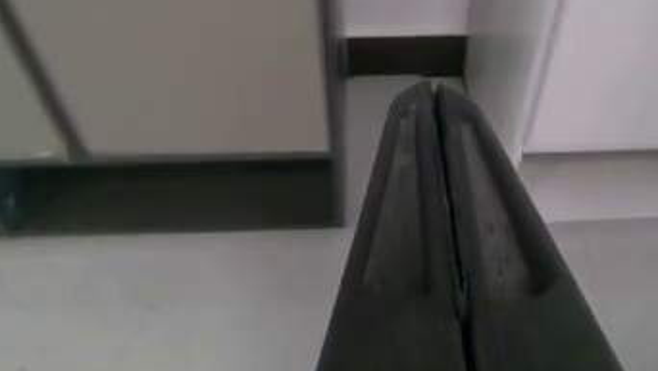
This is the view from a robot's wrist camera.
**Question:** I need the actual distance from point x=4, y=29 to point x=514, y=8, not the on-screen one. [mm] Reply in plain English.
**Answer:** Roughly 424 mm.

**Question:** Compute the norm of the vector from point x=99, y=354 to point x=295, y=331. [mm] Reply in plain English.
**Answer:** About 191 mm, straight-line.

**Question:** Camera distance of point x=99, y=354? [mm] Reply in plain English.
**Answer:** Close to 649 mm.

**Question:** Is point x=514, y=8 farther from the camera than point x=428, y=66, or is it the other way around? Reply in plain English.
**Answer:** Point x=428, y=66, it's more distant.

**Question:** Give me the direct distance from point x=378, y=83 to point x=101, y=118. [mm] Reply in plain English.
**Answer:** Somewhere around 406 mm.

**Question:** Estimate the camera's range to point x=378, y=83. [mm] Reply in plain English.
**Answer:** About 862 mm from the camera.

